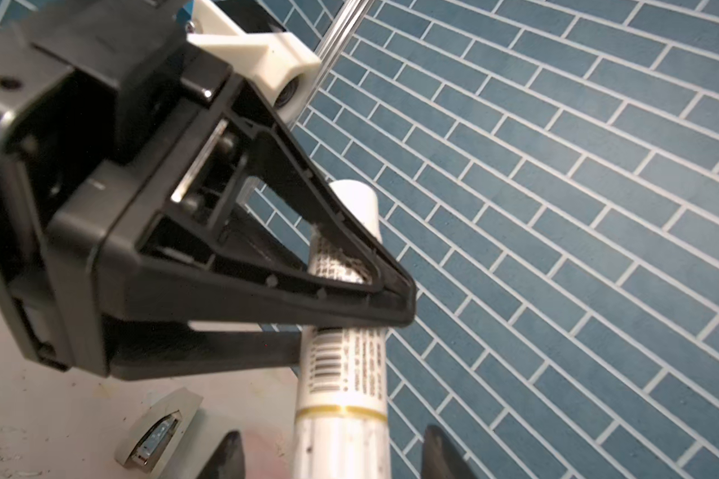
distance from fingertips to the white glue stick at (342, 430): 0.7 cm
